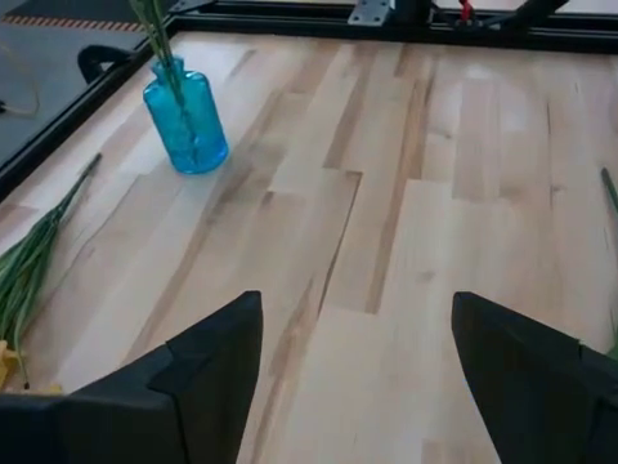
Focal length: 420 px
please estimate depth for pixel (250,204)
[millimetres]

406

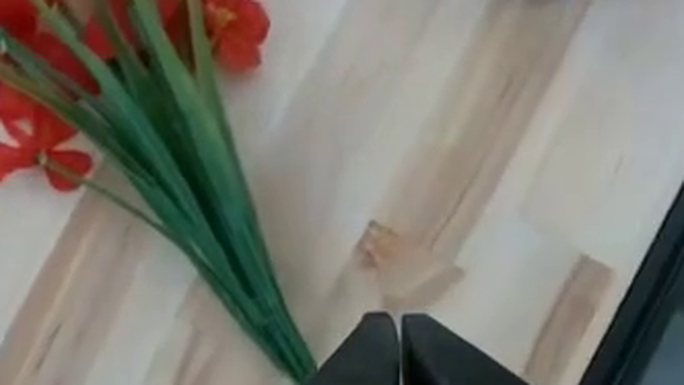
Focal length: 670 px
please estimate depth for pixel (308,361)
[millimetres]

227

